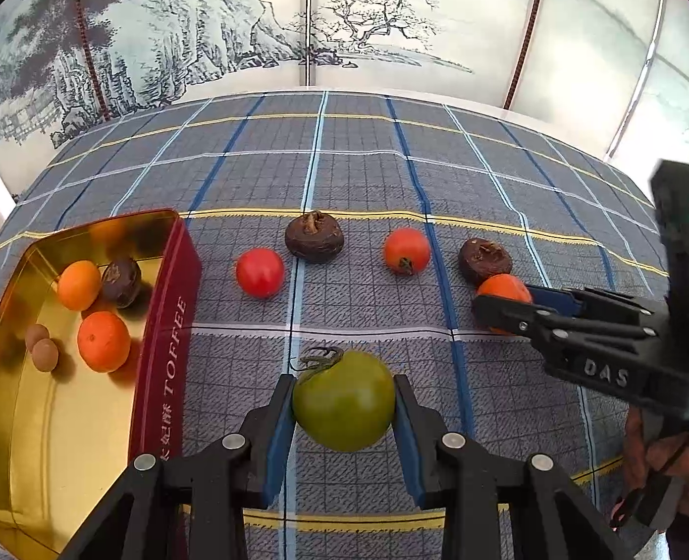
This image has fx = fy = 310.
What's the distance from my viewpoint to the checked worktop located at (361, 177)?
roughly 0.286m

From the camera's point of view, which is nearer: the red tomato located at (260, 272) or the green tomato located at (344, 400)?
the green tomato

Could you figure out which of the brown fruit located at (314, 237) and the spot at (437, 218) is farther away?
the spot at (437, 218)

